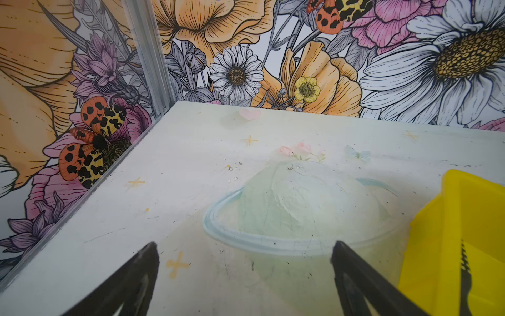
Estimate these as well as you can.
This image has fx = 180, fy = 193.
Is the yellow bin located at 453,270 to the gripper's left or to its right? Right
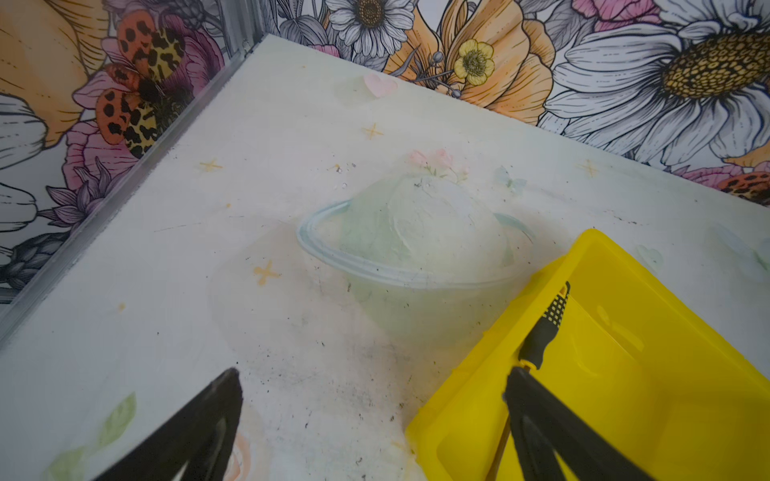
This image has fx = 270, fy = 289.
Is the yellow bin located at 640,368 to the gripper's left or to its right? Right
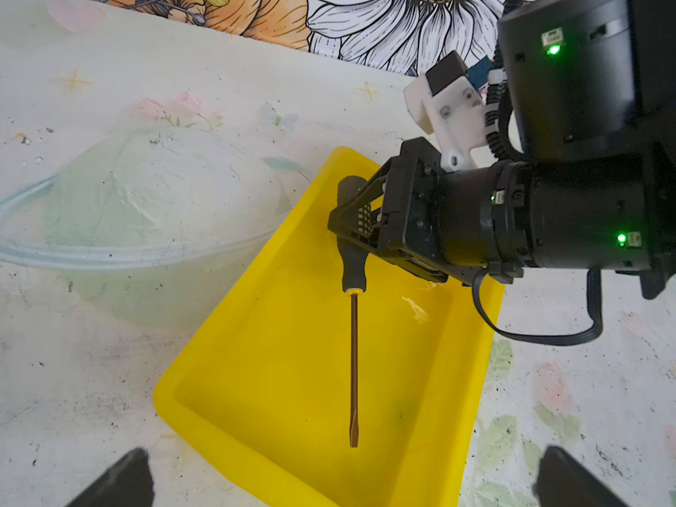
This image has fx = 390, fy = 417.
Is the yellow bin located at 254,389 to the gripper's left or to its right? Left
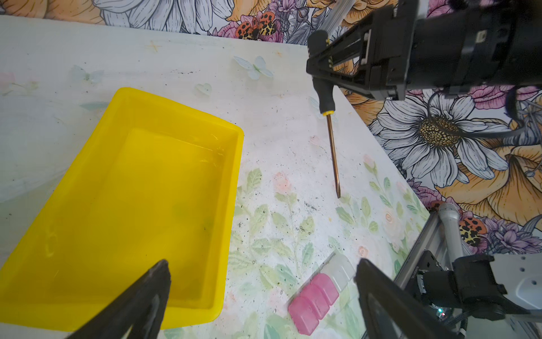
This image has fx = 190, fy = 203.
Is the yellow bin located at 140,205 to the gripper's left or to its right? Left
